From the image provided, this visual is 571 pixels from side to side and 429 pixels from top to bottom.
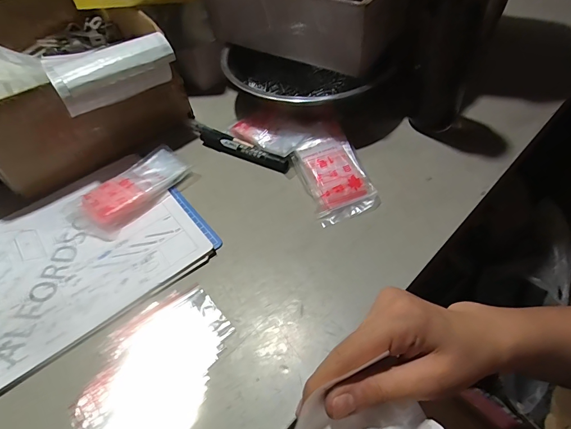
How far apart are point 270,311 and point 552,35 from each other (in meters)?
0.763

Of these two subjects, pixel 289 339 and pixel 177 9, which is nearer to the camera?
pixel 289 339

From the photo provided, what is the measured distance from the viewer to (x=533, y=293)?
618mm

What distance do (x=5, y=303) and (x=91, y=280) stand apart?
0.077 m

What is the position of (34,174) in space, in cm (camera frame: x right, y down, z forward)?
(-29.8, -4.7, 45.3)

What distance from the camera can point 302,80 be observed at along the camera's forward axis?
52.9cm

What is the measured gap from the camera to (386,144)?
47.0 cm

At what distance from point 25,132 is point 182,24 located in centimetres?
30.4

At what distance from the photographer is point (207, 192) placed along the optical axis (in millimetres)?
448

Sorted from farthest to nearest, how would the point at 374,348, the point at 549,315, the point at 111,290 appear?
the point at 111,290
the point at 549,315
the point at 374,348

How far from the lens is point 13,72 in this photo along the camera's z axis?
0.458 m

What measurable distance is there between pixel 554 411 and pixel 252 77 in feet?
2.511

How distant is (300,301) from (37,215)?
1.093ft

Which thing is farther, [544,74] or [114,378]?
[544,74]

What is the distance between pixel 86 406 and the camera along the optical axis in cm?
29.4

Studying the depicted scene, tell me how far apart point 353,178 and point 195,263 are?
200mm

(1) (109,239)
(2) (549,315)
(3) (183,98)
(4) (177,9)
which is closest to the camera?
(2) (549,315)

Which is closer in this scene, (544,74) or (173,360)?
(173,360)

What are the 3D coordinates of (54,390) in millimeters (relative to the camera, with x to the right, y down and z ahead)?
(-187, 144, 308)

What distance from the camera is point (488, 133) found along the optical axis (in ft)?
1.562

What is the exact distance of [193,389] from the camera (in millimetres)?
299

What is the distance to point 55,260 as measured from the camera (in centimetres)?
40.5

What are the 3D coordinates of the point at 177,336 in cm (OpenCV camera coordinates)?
(-9.6, 11.0, 33.1)
